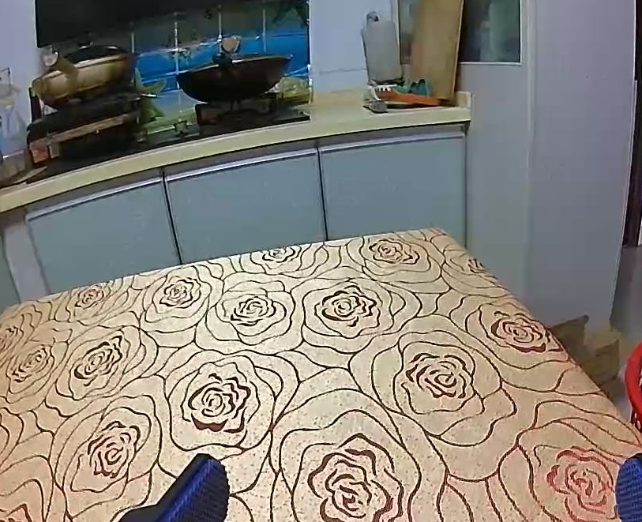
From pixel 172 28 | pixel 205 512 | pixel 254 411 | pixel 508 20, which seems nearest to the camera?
pixel 205 512

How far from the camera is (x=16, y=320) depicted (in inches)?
22.65

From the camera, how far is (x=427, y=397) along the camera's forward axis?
1.096 ft

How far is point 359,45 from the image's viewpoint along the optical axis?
156.9 cm

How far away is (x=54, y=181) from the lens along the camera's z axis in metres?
1.00

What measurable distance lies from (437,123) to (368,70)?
56.2 centimetres

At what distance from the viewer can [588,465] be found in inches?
9.66

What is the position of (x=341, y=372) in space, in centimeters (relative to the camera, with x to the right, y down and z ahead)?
(1.5, 8.7, 37.8)

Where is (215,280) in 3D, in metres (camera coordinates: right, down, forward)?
(-0.128, 0.021, 0.582)

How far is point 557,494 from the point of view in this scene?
23.2cm

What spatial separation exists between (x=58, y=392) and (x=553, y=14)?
1038 millimetres

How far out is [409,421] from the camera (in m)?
0.31

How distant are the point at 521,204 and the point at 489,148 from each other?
0.17 m

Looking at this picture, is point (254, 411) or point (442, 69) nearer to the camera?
point (254, 411)

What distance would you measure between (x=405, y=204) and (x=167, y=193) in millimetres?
580

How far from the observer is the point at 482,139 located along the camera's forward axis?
1.11 metres

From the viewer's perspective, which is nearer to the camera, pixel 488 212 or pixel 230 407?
pixel 230 407

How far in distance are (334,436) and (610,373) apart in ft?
3.33

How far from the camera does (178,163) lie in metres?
1.07

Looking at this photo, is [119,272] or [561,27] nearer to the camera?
[561,27]

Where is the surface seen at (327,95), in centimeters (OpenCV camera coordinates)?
(0.4, -55.8, 158.8)

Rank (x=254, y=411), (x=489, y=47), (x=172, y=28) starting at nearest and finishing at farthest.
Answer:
(x=254, y=411)
(x=489, y=47)
(x=172, y=28)

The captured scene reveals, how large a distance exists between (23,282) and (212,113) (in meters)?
0.67
